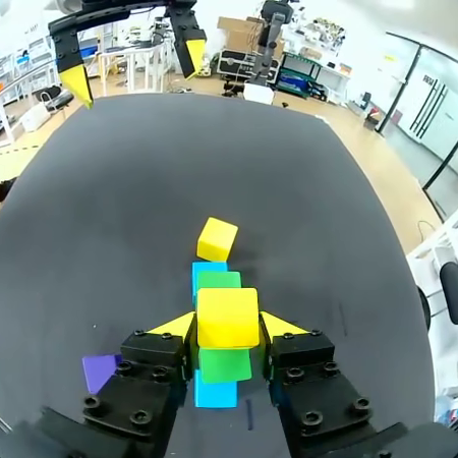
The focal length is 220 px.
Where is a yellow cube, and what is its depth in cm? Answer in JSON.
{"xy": [227, 310], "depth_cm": 10.0}
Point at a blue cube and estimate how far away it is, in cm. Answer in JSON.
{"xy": [212, 396], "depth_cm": 12.1}
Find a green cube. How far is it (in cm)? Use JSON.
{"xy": [221, 365], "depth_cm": 11.1}
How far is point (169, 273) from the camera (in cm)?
19.9
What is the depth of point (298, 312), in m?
0.201
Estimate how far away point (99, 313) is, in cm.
16.0
